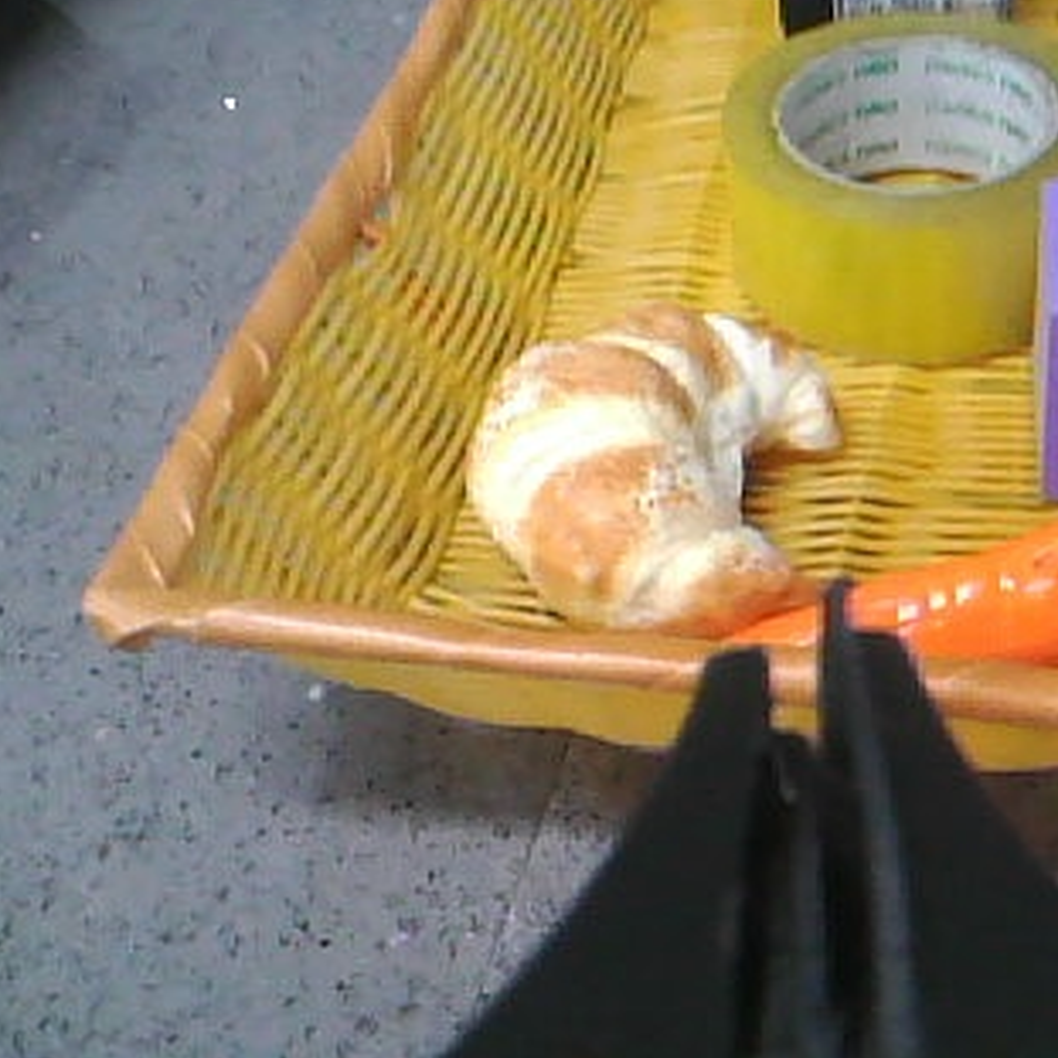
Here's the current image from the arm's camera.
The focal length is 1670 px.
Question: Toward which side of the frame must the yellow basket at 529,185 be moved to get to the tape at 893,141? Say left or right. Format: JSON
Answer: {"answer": "right"}

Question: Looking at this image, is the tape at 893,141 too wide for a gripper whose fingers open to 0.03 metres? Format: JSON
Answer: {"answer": true}

